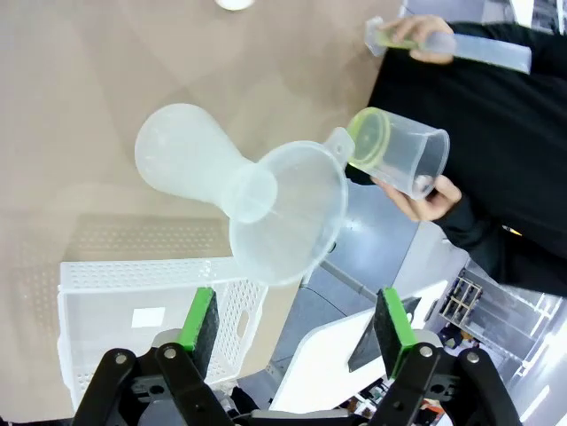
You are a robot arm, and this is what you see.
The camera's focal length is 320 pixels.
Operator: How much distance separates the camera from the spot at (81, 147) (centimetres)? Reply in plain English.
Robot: I'd say 28.2 cm.
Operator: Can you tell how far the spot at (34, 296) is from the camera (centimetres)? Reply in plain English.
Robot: Somewhere near 29.5 cm.
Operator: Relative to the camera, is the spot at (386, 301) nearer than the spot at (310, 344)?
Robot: yes
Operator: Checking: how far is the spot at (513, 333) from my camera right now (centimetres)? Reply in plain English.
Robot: Depth: 483.7 cm.
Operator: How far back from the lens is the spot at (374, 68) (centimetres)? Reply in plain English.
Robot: The camera is 51.5 cm from the spot at (374, 68).
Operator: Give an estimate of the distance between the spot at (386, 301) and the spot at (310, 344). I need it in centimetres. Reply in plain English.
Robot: Estimated: 74.3 cm.
